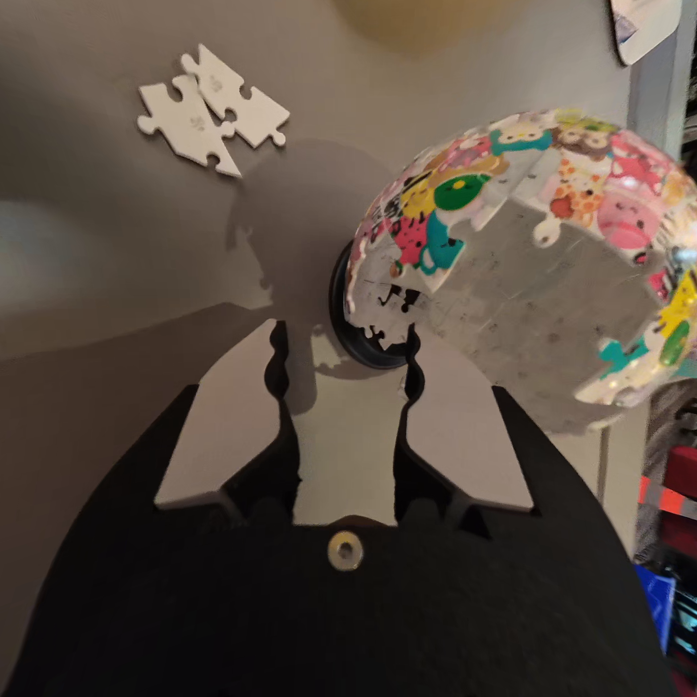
Can you tell how far point x=93, y=301 is from the camera?
A) 21.7 cm
B) 11.7 cm
C) 6.4 cm
B) 11.7 cm
Work out how far point x=168, y=143 is from the camera's viewpoint.
A) 122.3 cm
B) 56.8 cm
C) 12.2 cm
D) 26.4 cm
C) 12.2 cm
Which one is farther, camera-wise: point x=650, y=378 or point x=105, y=268?
A) point x=650, y=378
B) point x=105, y=268
B) point x=105, y=268
